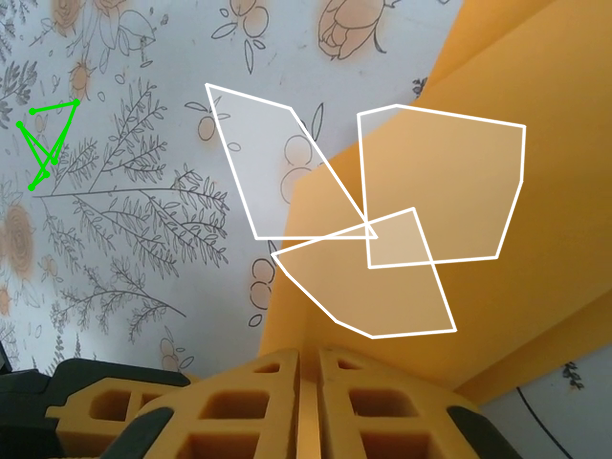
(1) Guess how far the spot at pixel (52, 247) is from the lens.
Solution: 20.4 cm
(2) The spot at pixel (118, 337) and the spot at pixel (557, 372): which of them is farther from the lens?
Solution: The spot at pixel (118, 337)
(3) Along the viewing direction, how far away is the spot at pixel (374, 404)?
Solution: 7.3 cm
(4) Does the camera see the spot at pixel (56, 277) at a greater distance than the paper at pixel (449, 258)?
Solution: Yes
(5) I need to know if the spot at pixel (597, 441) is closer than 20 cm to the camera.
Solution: Yes
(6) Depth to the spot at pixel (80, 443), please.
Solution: 9.7 cm
